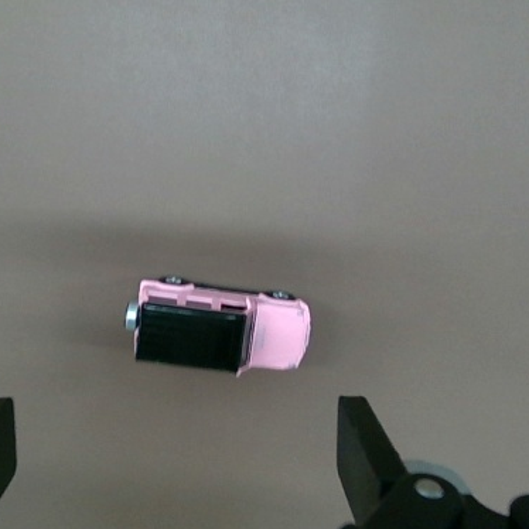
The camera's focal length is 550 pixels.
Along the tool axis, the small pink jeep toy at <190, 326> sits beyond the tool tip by 198 mm.
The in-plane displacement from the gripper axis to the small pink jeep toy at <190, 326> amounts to 5 mm left and 40 mm down.
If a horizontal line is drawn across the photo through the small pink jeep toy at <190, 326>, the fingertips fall below it.
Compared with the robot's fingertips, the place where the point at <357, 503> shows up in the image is lower.
